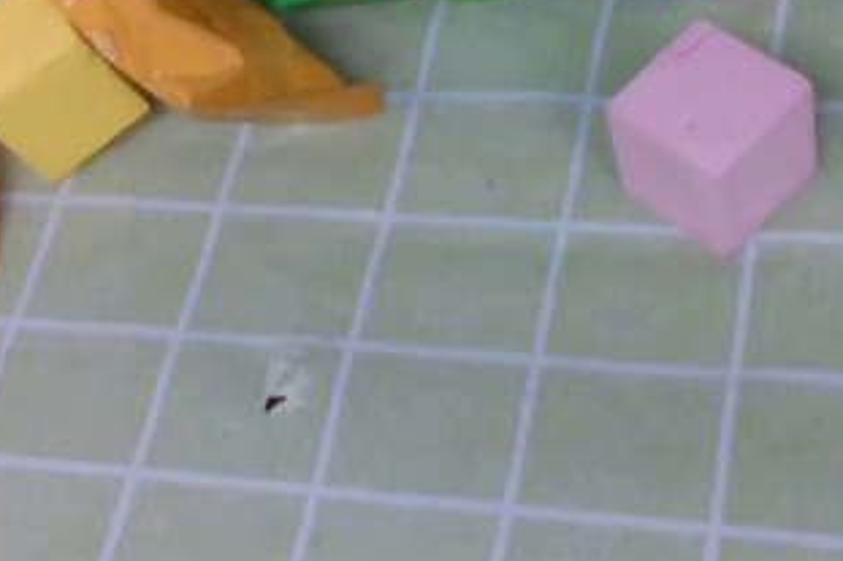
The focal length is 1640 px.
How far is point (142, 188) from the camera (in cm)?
45.3
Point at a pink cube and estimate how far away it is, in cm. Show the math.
Pixel: (714, 123)
Edges: (647, 65), (785, 203)
Size in pixels = √((785 - 647)² + (203 - 65)²) = 195 px
True size ≈ 4.8 cm
Distance from the camera = focal length × true size / size in pixels = 1640 × 4.8 / 195 = 40.4 cm
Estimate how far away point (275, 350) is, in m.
0.414
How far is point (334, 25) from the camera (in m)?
0.468
